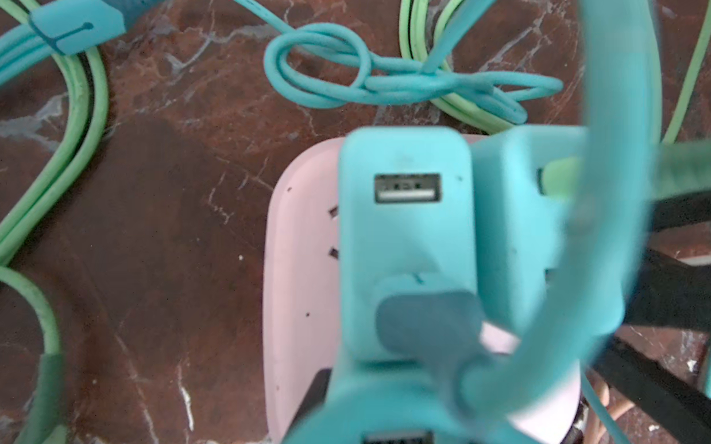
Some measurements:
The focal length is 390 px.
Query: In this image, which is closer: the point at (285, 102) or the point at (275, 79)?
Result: The point at (275, 79).
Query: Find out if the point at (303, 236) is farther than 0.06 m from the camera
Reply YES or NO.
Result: YES.
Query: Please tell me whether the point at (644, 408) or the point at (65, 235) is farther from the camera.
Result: The point at (65, 235).
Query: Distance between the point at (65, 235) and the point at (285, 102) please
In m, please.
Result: ~0.083 m.
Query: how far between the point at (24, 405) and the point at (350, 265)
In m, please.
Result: ~0.135 m.
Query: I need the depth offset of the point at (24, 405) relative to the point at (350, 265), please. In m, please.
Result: ~0.073 m.
